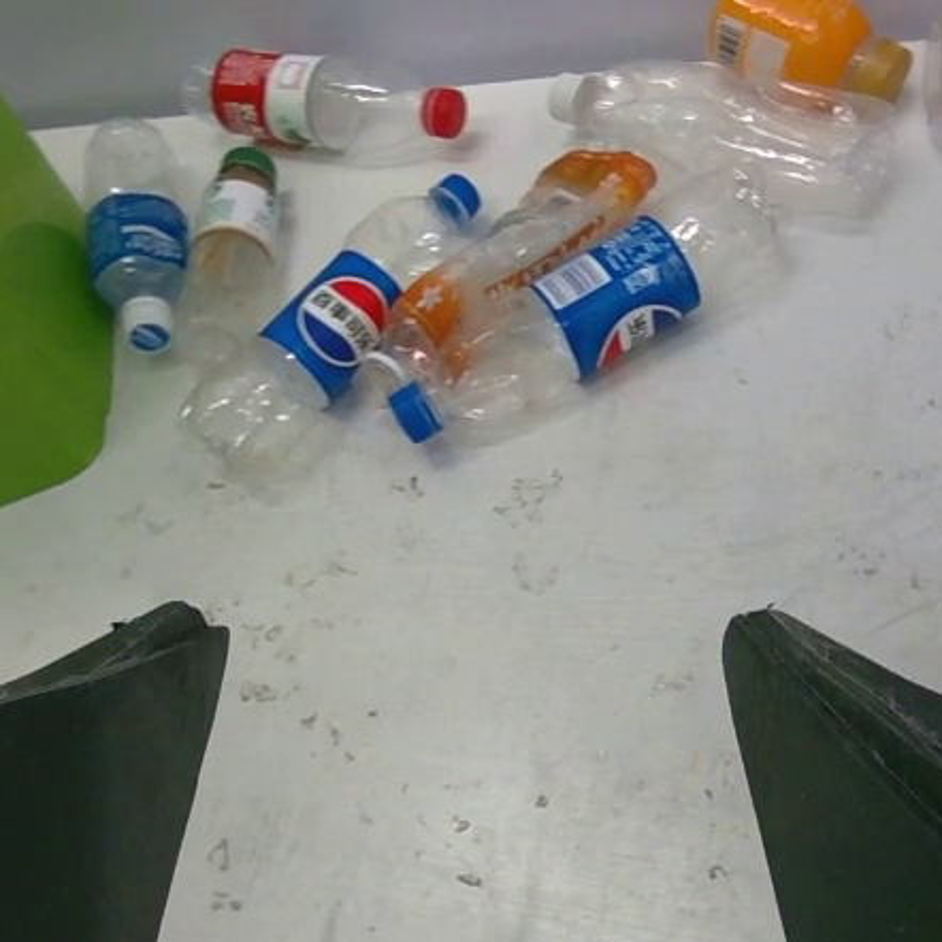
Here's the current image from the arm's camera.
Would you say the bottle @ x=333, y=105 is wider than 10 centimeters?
nope
